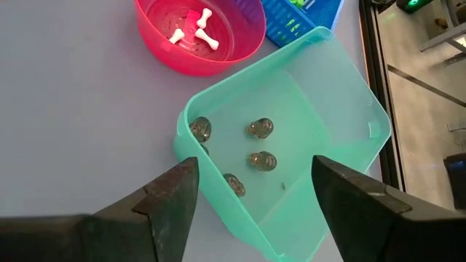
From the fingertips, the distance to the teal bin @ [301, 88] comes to 20 cm.
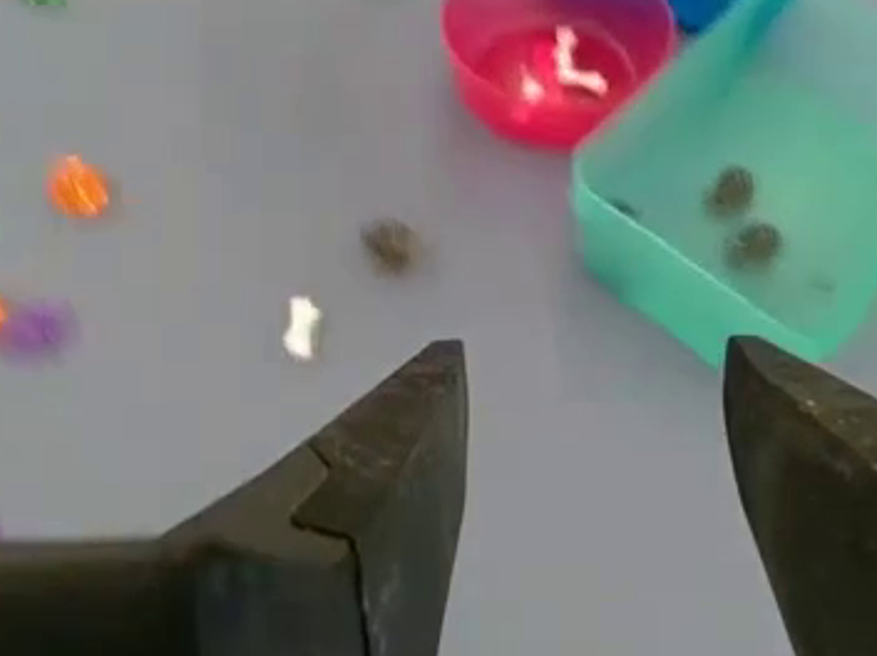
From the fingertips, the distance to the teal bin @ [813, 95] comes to 38 cm.
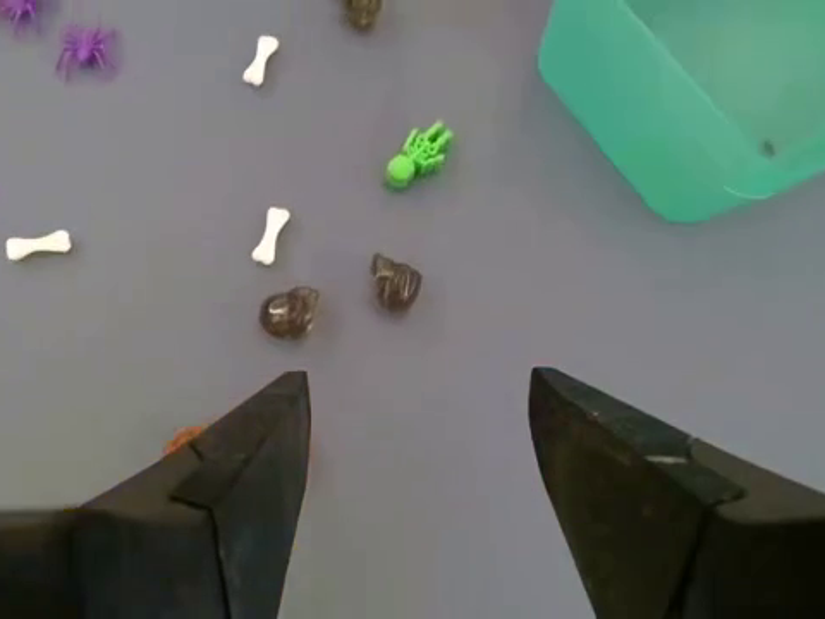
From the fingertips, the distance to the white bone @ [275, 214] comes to 15 cm.
